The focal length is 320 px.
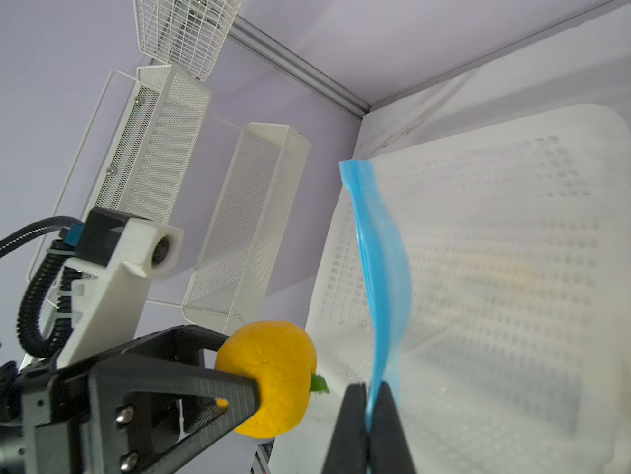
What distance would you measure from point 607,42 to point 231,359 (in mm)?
434

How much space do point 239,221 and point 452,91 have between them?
1.420 ft

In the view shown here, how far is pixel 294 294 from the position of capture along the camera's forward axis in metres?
0.728

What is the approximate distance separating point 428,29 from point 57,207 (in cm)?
60.9

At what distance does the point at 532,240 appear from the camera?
29.7 centimetres

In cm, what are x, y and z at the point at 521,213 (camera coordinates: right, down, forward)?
(22.3, -2.3, 31.3)

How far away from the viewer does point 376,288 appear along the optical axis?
82mm

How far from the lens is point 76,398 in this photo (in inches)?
7.38

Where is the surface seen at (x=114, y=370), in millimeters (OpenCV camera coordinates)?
(-96, 61, 179)

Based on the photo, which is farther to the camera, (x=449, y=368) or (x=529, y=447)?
(x=449, y=368)

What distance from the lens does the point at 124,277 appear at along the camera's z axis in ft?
0.718

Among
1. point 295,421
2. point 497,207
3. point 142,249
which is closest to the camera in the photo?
point 295,421

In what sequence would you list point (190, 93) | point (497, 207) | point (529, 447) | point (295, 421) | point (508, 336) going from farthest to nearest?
point (190, 93) → point (497, 207) → point (508, 336) → point (529, 447) → point (295, 421)

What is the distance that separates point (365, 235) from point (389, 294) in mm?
16

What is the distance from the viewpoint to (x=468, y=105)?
42.4 cm

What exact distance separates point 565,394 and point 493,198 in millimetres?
196

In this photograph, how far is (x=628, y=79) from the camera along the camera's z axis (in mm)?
251

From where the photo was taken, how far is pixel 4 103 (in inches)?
20.32

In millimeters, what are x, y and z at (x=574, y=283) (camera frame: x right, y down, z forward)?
(232, 40, 256)

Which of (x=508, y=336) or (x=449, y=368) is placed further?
(x=449, y=368)

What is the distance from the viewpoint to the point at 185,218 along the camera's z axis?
2.016 ft

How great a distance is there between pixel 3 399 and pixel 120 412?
0.081 metres

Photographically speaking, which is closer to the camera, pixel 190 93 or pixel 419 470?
pixel 419 470
